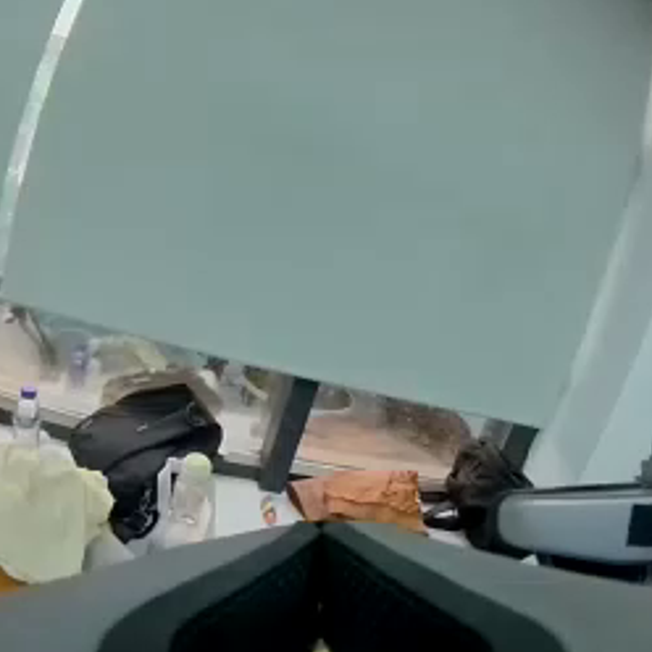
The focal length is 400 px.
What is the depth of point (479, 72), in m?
0.969
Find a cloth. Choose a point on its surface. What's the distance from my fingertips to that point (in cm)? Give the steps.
Where the fingertips would meet: at (351, 510), depth ≈ 11.0 cm
Cloth: at (361, 495), depth ≈ 109.4 cm
Ahead = object depth - fingertip depth = 109.4 - 11.0 = 98.4 cm
Right of the fingertips ≈ 9.8 cm
Down from the fingertips ≈ 43.1 cm
Straight-line distance = sqrt(ahead^2 + right^2 + down^2) = sqrt(98.4^2 + 9.8^2 + 43.1^2) = 107.9 cm
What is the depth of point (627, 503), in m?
0.146
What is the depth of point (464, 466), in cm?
124.2
